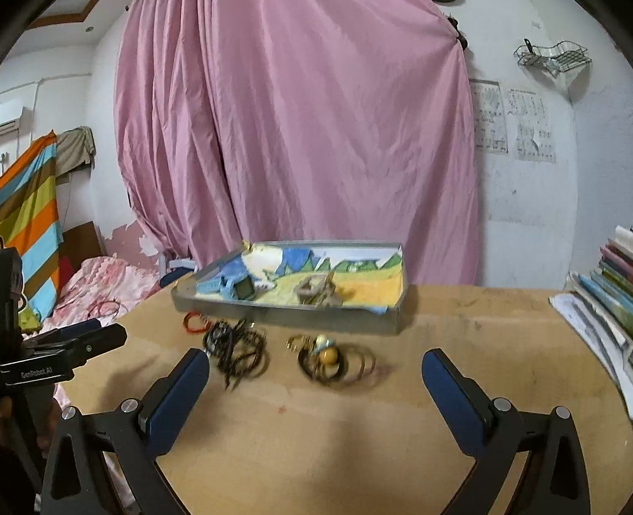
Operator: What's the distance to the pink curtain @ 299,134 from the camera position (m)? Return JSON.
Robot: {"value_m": 0.881}
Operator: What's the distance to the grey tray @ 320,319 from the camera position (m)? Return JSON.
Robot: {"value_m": 0.282}
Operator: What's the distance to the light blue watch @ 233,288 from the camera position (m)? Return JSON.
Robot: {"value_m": 0.348}
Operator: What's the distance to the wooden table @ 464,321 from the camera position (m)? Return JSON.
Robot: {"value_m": 0.266}
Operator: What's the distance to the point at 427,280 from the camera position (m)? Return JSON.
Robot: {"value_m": 0.872}
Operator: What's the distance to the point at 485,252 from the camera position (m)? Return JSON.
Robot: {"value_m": 0.806}
